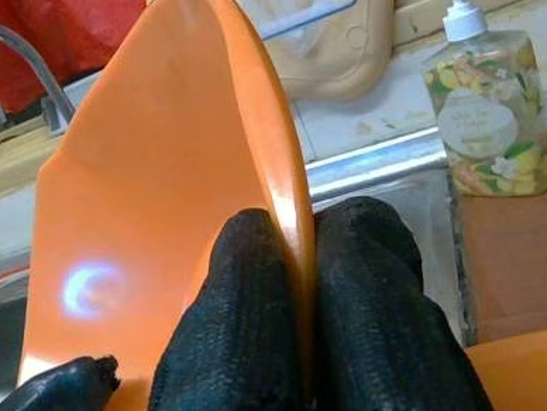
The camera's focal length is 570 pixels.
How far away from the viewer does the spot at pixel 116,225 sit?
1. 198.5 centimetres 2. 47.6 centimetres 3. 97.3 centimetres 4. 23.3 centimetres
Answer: 4
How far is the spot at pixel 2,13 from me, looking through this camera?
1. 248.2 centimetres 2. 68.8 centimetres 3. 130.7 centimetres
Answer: 2
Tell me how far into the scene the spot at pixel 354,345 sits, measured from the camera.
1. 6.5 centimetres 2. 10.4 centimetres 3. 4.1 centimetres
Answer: 1
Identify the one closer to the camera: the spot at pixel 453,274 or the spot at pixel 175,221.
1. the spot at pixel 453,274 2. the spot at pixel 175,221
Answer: 2
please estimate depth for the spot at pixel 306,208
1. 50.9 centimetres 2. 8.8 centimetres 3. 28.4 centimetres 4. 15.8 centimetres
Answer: 2
